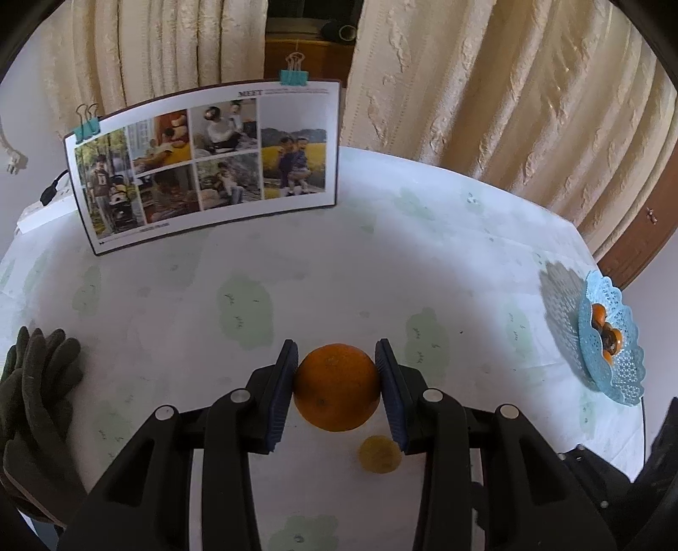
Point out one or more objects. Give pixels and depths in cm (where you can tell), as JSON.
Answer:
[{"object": "orange", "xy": [337, 388], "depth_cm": 9.7}, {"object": "blue basket", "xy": [615, 343]}]

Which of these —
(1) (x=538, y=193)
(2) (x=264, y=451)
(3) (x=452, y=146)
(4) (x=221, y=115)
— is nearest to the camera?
(2) (x=264, y=451)

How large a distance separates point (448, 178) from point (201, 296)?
0.36 metres

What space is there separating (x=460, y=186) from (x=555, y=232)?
0.25 metres

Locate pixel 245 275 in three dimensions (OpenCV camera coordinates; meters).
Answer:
(-0.080, -0.004, 0.219)

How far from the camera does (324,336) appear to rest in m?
0.20

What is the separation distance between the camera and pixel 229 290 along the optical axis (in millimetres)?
207

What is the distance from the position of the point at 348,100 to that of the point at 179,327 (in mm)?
464

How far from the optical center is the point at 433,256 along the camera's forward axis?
26.7 cm

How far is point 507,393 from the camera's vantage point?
18.6 centimetres

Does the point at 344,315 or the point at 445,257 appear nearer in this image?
the point at 344,315

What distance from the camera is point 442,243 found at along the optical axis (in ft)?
0.93

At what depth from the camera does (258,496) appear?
121mm

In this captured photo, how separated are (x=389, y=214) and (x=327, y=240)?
88 millimetres

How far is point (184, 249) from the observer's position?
22.4 cm

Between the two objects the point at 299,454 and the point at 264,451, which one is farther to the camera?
the point at 299,454

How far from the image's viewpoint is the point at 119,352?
15.4 centimetres

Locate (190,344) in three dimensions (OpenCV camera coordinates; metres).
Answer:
(-0.112, 0.050, 0.174)
